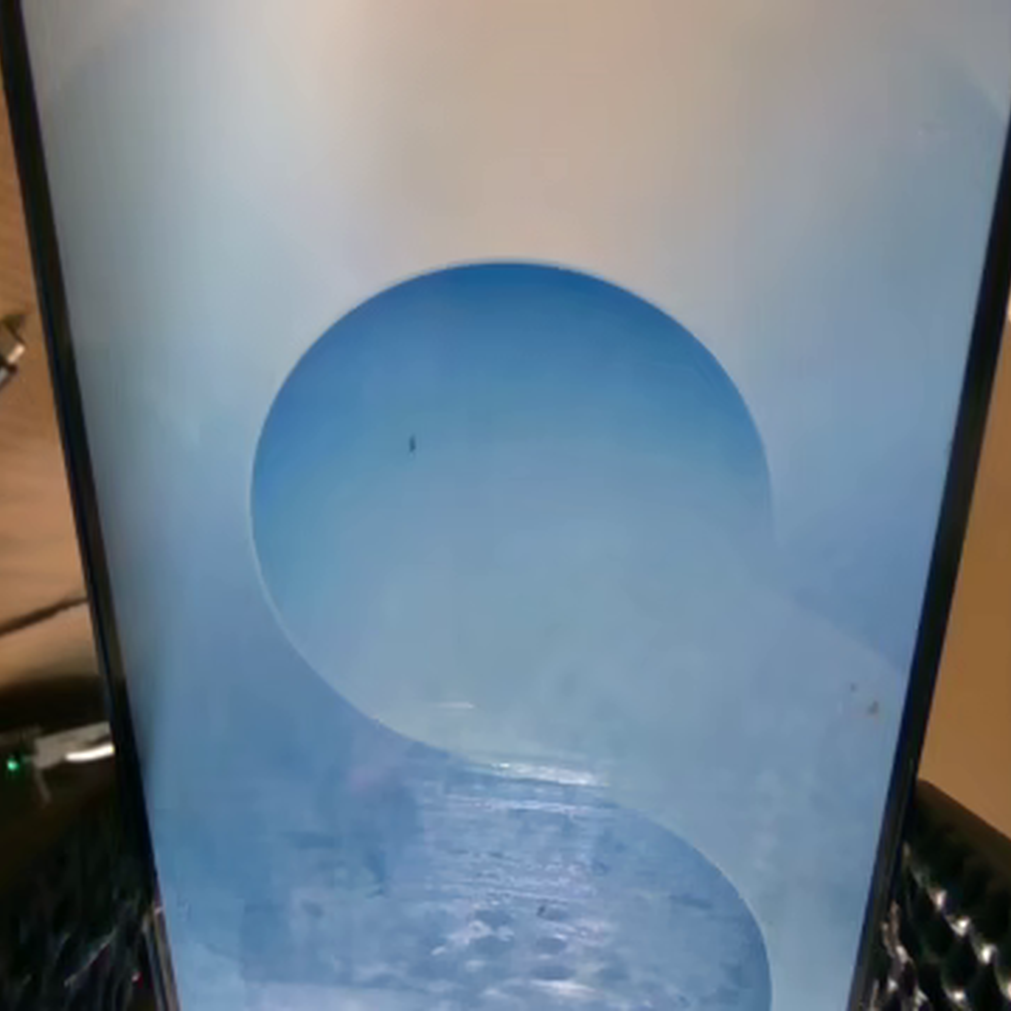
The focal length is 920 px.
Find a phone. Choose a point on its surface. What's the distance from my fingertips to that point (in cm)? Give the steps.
Where the fingertips would meet: at (511, 830), depth ≈ 9.5 cm
Phone: at (529, 271), depth ≈ 6.9 cm
Ahead = object depth - fingertip depth = 6.9 - 9.5 = -2.6 cm
Right of the fingertips ≈ 0.2 cm
Down from the fingertips ≈ -5.2 cm
Straight-line distance = √(ahead² + right² + down²) = √((-2.6)² + 0.2² + (-5.2)²) = 5.8 cm
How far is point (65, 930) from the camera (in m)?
0.077
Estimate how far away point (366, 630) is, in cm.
7.9
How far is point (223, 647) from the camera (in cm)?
8.0
